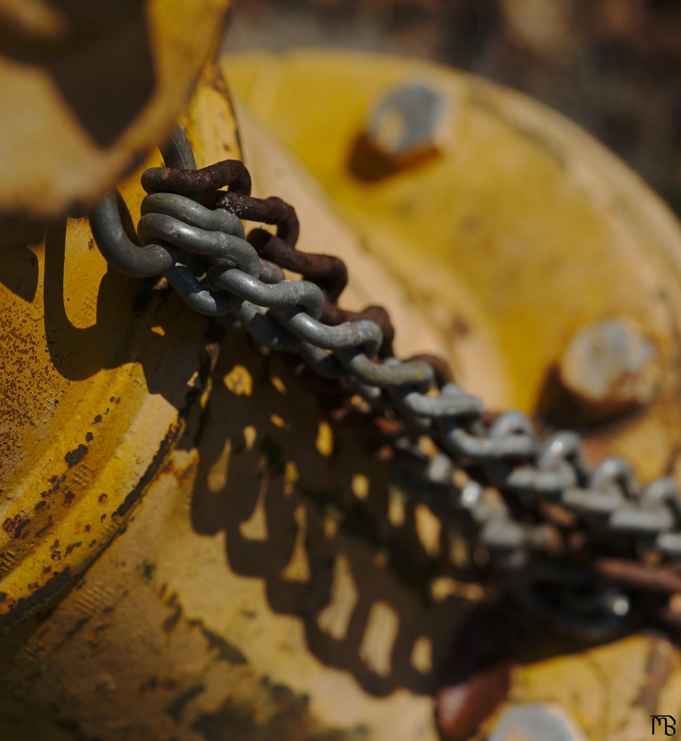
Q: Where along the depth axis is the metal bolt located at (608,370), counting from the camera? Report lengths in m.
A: 0.274 m
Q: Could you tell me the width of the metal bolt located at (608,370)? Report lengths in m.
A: 0.023 m
